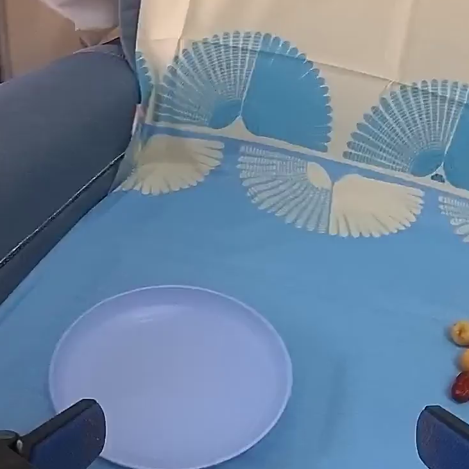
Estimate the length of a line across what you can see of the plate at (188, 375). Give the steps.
Real size ≈ 19.6 cm
Edge pixels: (49, 379), (291, 379)
Apparent size = 291 − 49 = 242 px
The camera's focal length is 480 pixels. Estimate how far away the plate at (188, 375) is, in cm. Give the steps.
Distance = focal length × real size / apparent size = 480 × 19.6 / 242 = 38.9 cm
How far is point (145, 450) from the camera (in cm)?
33.6
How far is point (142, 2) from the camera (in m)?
0.63
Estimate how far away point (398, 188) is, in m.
0.67
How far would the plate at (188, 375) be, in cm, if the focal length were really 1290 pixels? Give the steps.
Distance = focal length × real size / apparent size = 1290 × 19.6 / 242 = 104.5 cm
